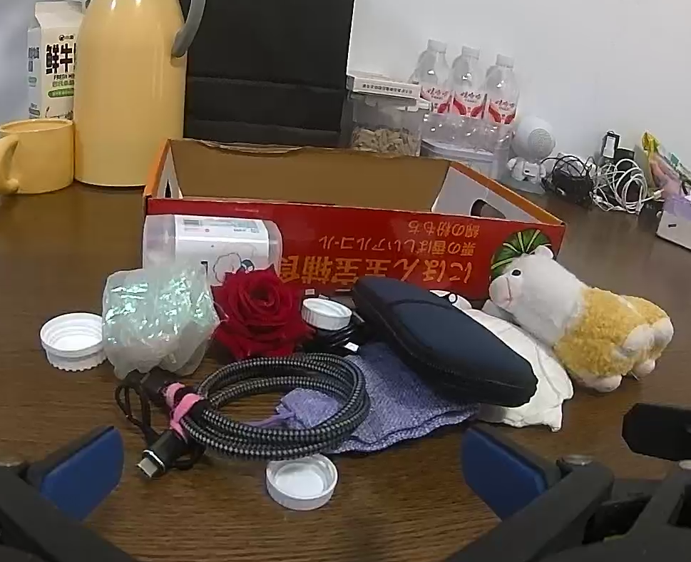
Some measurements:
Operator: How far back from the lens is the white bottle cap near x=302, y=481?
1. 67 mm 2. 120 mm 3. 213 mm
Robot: 3
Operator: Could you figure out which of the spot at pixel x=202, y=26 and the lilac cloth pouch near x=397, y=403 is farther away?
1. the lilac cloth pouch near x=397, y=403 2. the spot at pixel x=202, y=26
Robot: 2
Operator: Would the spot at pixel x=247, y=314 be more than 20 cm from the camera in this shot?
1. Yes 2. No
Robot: 1
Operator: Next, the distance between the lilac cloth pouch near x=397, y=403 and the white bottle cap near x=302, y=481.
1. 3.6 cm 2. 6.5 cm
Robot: 2
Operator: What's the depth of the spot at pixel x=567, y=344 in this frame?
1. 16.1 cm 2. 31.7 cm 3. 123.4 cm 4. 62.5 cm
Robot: 2
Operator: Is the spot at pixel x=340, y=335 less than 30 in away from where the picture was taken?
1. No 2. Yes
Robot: 2
